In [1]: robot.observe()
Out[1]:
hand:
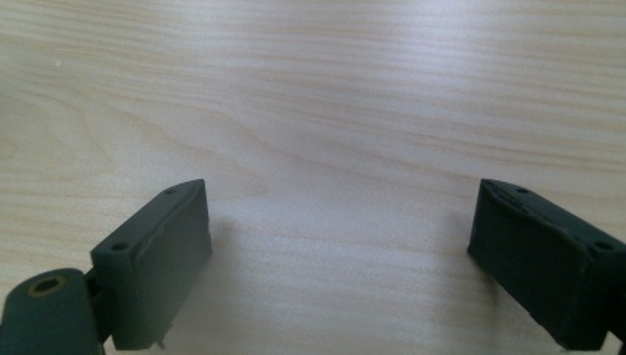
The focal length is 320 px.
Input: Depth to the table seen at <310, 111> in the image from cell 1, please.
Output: 5.0 inches
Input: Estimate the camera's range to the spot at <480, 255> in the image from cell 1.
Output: 3.7 inches
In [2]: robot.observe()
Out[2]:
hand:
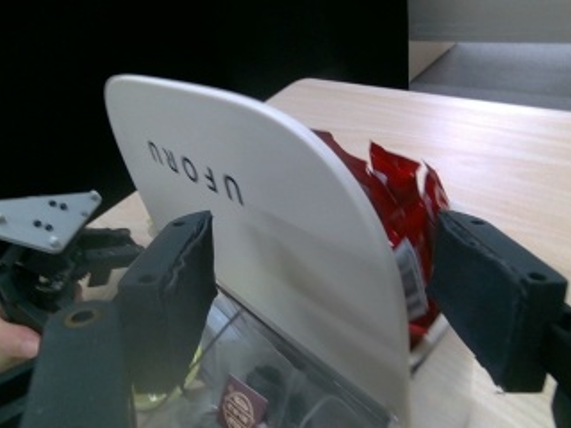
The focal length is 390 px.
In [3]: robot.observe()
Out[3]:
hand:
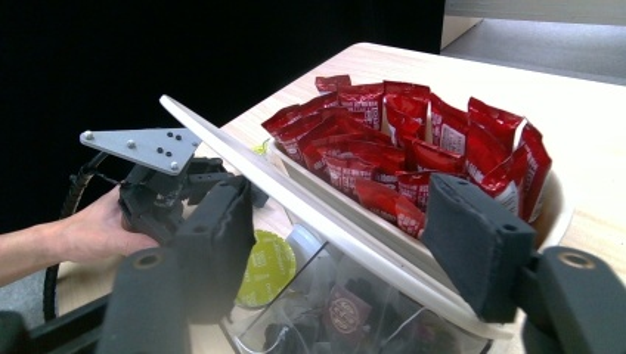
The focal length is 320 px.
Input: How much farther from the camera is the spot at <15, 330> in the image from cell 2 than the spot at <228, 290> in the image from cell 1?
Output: 7.0 inches
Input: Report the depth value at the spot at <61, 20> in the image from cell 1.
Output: 6.1 inches
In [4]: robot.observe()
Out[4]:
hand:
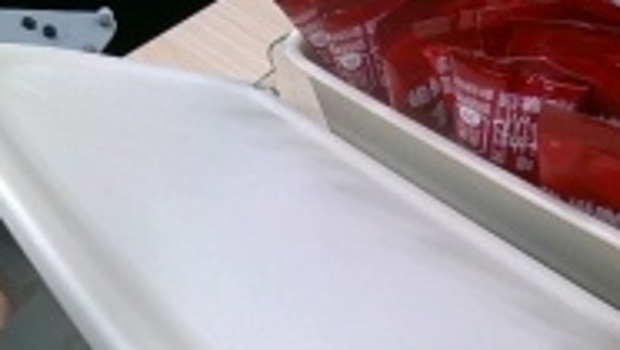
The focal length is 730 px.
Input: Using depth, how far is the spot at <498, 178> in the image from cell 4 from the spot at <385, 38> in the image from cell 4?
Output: 1.5 inches
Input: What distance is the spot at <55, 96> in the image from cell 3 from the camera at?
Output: 24.8 inches
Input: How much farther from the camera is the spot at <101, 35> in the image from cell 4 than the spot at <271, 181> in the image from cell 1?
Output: 6.1 inches
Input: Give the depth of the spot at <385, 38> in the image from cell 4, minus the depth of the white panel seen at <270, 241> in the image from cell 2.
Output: 2.2 inches
